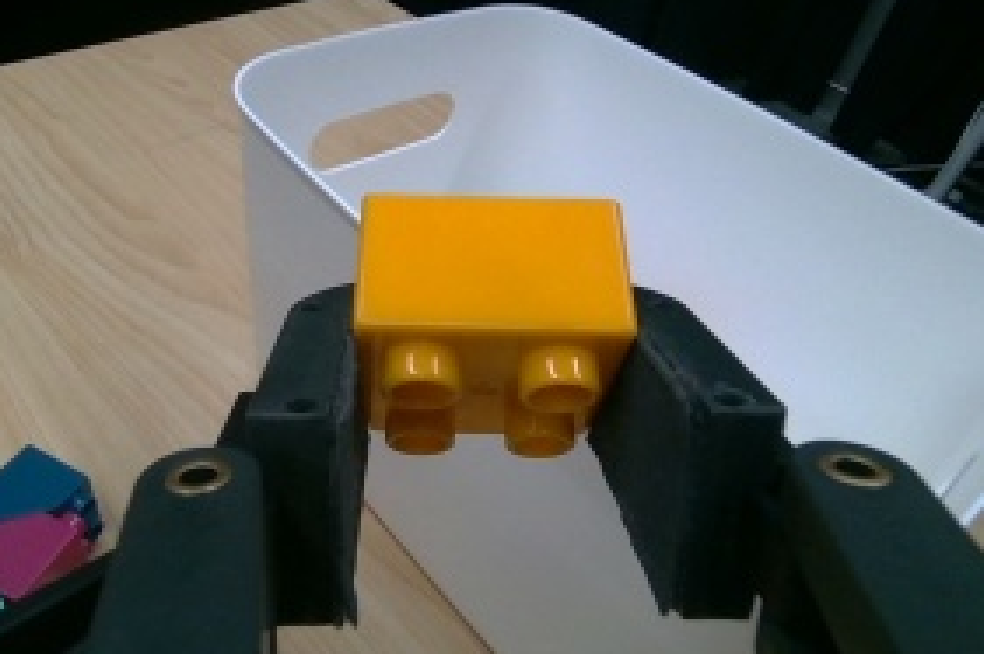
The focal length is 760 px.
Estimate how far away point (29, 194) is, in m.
0.44
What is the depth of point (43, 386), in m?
0.34
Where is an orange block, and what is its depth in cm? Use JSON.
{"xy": [495, 313], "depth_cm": 8.7}
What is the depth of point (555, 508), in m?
0.20
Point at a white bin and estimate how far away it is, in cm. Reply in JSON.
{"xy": [901, 323], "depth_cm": 28.3}
